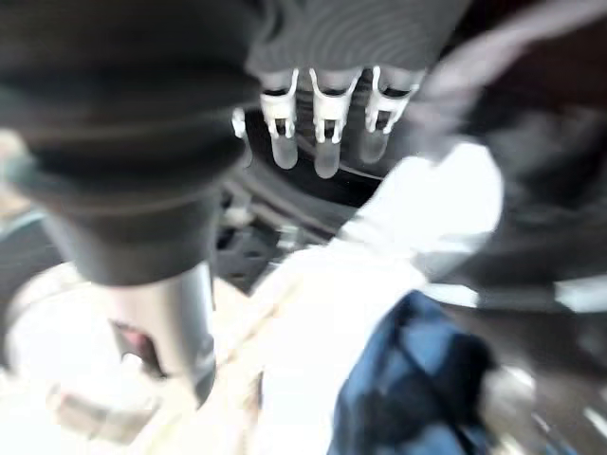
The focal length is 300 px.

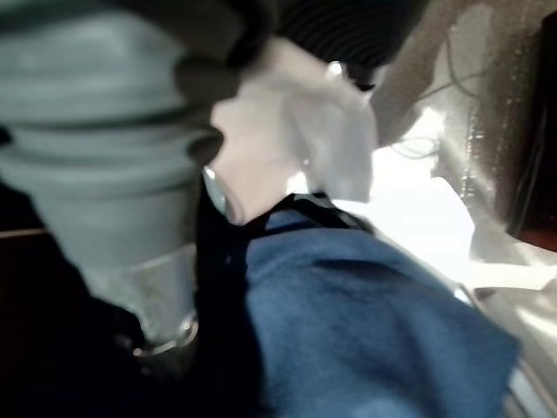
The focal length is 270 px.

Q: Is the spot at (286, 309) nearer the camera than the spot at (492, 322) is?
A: Yes.
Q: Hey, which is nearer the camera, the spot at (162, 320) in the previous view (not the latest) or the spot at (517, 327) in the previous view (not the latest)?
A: spot at (162, 320) in the previous view (not the latest)
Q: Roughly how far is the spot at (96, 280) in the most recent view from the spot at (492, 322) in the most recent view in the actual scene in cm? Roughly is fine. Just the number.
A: 15
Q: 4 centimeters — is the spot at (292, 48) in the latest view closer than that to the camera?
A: No.
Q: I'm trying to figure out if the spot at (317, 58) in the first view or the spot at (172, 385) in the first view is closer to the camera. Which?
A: spot at (317, 58) in the first view
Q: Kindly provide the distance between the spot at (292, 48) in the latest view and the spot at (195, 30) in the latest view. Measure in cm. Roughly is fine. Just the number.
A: 4
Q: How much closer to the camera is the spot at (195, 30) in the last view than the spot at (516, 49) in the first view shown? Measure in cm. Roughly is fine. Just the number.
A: 12
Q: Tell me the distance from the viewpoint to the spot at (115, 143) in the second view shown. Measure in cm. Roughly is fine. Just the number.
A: 6
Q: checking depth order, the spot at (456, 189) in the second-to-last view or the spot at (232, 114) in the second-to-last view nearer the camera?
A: spot at (232, 114) in the second-to-last view
